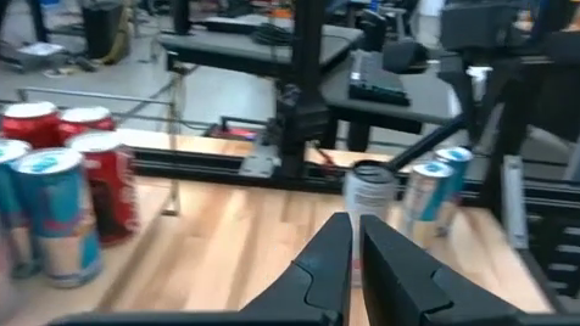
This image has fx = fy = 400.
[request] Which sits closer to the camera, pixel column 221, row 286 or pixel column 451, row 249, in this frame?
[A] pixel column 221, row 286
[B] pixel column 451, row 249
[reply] A
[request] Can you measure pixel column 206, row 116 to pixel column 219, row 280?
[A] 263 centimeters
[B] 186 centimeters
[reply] A
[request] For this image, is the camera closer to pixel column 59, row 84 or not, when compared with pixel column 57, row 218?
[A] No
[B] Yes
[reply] A
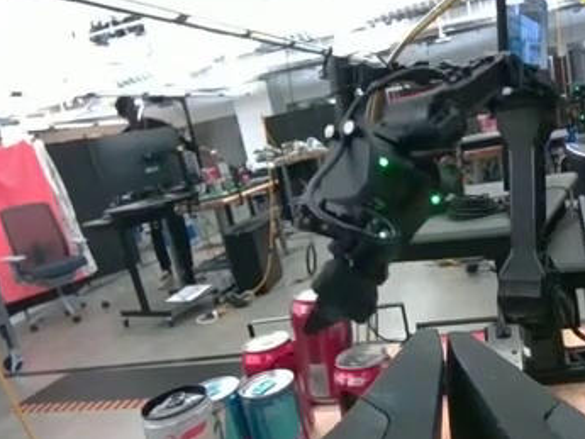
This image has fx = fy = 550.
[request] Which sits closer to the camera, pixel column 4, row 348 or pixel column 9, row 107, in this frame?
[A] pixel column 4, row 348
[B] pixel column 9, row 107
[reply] A
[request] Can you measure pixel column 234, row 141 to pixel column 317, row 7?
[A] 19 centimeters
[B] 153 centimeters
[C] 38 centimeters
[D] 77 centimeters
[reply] B
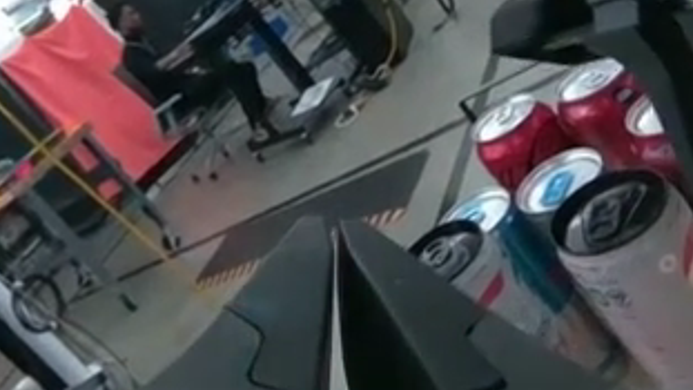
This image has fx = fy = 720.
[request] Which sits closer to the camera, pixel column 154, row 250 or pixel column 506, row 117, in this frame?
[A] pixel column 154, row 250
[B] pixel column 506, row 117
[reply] B
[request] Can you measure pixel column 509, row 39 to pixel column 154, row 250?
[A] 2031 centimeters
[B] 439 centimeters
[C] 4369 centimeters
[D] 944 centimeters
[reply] B
